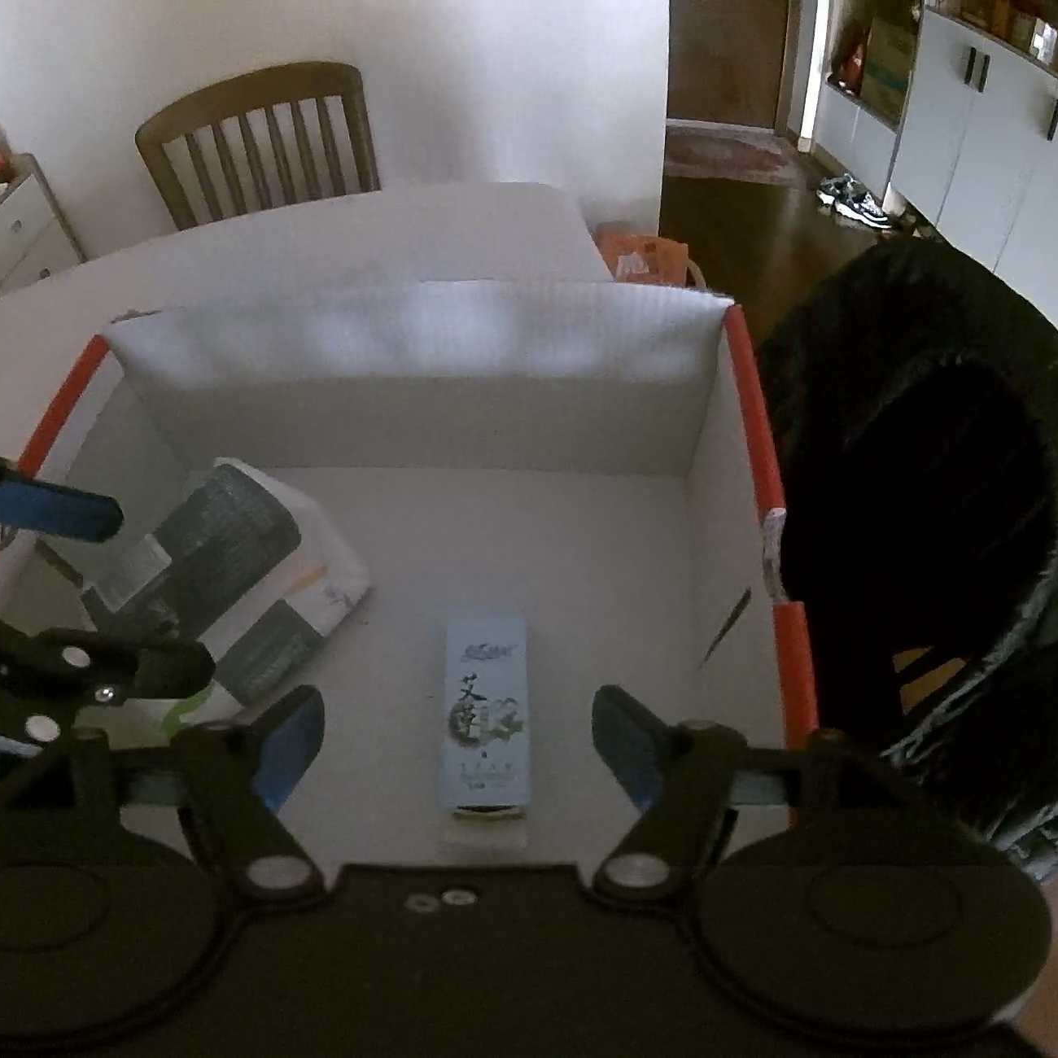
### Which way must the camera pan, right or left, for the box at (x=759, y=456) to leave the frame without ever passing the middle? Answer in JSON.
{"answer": "left"}

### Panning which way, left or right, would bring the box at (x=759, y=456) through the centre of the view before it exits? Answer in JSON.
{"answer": "right"}

